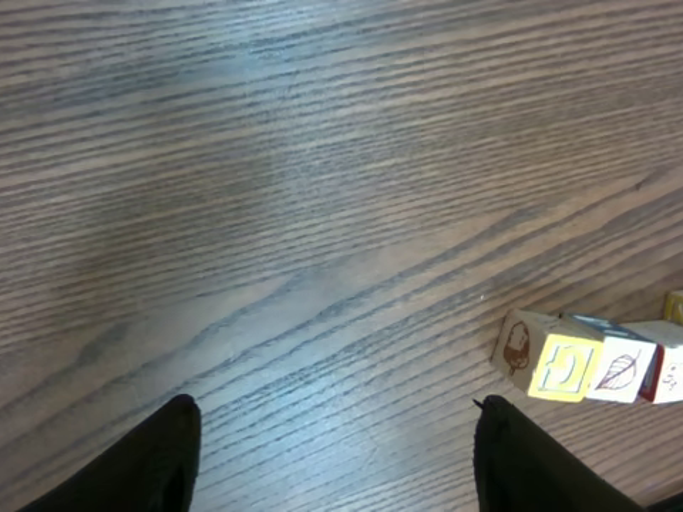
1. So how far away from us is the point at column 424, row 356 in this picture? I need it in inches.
The camera is 8.6 inches from the point at column 424, row 356.
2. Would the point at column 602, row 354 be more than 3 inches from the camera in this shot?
yep
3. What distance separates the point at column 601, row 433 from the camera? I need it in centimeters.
About 25.7 centimeters.
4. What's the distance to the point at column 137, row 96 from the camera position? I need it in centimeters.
Close to 16.3 centimeters.
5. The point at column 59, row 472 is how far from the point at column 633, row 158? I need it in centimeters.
They're about 29.2 centimeters apart.
